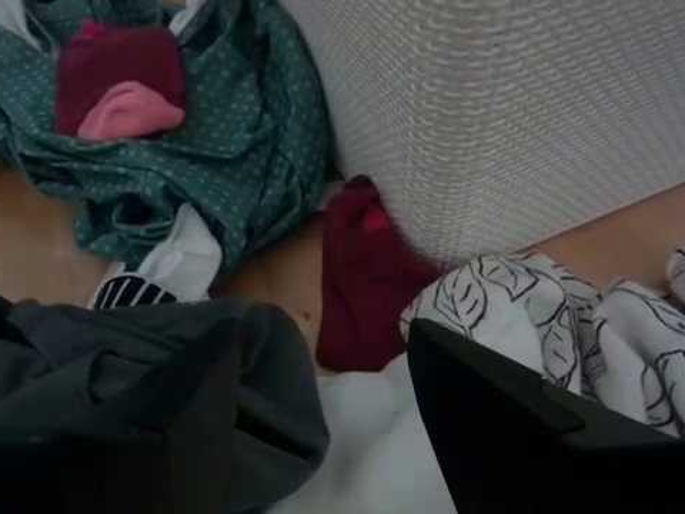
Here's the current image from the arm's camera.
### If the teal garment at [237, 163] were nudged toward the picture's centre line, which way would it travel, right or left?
Right.

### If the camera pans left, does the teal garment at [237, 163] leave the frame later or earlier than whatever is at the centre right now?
Later.

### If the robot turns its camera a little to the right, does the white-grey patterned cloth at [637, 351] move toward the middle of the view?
Yes.

